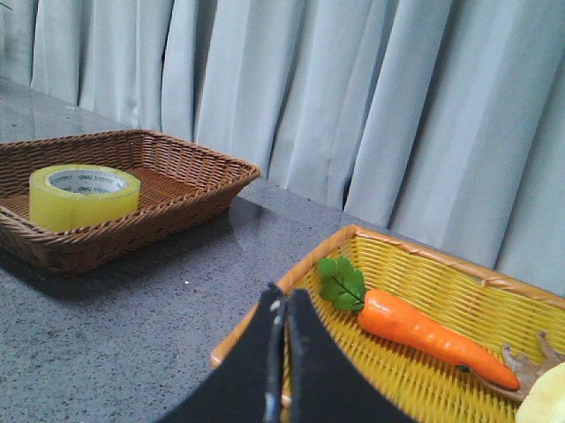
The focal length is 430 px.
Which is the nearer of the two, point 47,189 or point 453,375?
point 453,375

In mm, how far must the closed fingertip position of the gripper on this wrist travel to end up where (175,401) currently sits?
232

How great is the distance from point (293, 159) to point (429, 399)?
0.465 meters

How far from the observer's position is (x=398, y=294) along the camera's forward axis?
1.524 ft

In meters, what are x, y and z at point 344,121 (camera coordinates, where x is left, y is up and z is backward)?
(-0.091, 0.126, -0.668)

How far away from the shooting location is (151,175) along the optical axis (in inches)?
26.16

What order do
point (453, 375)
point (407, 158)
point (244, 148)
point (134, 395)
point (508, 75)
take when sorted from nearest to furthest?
point (134, 395), point (453, 375), point (508, 75), point (407, 158), point (244, 148)

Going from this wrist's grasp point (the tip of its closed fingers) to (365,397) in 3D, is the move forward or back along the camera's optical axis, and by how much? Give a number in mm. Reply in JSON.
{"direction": "back", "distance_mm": 50}

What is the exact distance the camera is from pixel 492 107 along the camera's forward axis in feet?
1.882

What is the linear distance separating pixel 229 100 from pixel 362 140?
0.264m

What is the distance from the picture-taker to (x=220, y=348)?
10.74 inches

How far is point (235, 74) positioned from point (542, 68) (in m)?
0.466

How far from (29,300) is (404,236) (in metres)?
0.511

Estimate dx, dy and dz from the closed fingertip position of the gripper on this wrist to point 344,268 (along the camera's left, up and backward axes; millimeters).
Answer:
(-56, -32, -298)

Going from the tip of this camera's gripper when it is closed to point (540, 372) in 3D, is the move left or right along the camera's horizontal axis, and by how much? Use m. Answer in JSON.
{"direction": "right", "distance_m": 0.212}

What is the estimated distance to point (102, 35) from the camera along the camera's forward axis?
91.5 centimetres

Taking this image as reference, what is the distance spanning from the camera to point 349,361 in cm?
7.8

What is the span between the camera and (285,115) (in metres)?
0.763

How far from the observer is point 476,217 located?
2.034 feet

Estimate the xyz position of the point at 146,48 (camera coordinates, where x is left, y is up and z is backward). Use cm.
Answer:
(26.8, 29.8, -83.8)

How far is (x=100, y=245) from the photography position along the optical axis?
400 millimetres

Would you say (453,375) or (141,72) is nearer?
(453,375)

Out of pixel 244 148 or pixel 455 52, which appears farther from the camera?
pixel 244 148

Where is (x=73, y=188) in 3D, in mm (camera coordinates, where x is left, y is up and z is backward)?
(245, 17, -503)

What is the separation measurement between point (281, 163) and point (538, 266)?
0.431 m

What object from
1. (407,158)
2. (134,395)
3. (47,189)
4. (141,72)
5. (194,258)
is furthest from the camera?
(141,72)

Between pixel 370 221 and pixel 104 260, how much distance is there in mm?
419
